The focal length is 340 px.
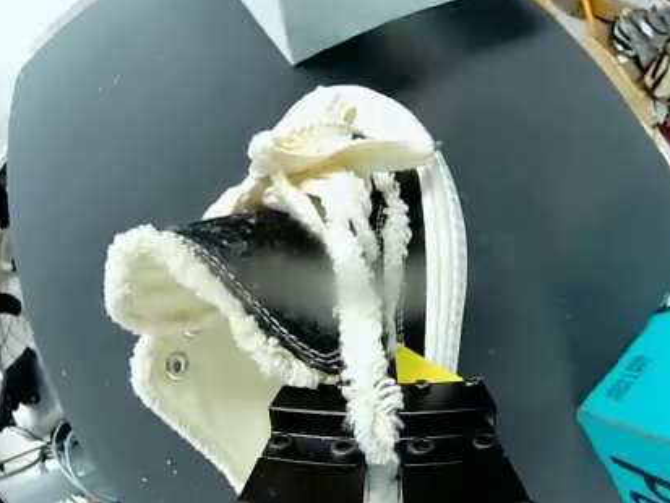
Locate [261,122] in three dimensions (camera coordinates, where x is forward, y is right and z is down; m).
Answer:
(0.266, -0.063, -0.105)

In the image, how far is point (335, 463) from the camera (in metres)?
0.071

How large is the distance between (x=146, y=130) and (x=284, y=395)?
28.8 cm

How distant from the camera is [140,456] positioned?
228mm

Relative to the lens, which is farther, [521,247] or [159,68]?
[159,68]

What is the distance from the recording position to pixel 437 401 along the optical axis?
0.086 m

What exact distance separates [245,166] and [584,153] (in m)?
0.300

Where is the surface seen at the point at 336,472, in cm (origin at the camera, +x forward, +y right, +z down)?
(6.8, -0.2, 5.2)

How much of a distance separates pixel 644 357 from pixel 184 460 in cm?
38.4

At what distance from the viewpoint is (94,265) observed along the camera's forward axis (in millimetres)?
258

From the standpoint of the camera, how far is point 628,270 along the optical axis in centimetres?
22.2

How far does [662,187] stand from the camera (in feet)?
0.755

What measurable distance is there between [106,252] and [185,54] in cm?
20.8

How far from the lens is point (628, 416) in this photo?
0.150 m

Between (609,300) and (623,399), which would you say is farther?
(609,300)

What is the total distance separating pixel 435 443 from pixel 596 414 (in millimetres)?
216

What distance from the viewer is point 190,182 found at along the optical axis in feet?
0.861

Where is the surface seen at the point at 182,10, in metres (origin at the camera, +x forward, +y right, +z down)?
(0.303, -0.195, -0.275)

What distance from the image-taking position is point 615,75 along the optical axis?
97.3 cm

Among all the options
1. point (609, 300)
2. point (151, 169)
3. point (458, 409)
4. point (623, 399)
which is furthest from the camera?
point (151, 169)

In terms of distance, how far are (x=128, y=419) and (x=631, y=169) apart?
526 millimetres

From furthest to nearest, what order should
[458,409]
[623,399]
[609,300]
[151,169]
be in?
[151,169]
[609,300]
[623,399]
[458,409]

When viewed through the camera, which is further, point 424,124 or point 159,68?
point 159,68
